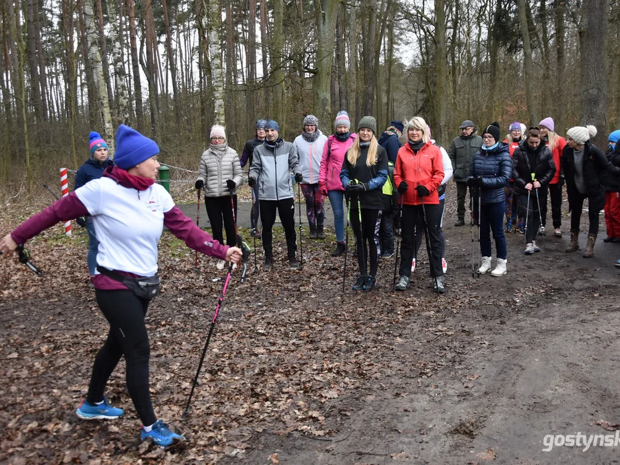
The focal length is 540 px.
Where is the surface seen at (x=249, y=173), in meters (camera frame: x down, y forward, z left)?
(-0.96, 8.84, 0.98)

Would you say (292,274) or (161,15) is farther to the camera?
(161,15)

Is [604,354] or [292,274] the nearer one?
[604,354]

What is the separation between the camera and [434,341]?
5890 mm

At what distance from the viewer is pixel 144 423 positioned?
3955mm

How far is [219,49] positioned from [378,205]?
26.8 feet

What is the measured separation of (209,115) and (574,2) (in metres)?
17.3

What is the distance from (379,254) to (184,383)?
5.14m

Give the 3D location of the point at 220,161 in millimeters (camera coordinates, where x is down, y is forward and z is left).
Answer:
(-1116, 8558, 1396)

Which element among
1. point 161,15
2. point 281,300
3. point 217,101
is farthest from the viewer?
point 161,15

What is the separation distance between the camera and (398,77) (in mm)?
43910

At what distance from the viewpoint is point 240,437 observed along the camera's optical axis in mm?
4177

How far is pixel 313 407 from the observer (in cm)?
459

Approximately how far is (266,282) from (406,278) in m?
2.22

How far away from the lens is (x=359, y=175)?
742 centimetres

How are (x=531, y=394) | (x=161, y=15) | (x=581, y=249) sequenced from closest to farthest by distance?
(x=531, y=394), (x=581, y=249), (x=161, y=15)

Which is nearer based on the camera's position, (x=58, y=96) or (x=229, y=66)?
(x=229, y=66)

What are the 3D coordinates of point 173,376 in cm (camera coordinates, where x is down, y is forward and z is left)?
(139, 528, 131)

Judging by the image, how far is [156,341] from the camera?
6.25 m

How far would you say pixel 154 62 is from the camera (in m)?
32.4

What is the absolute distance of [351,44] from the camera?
22881 millimetres

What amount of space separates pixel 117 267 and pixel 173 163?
20.3m

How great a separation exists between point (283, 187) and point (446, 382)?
4596mm
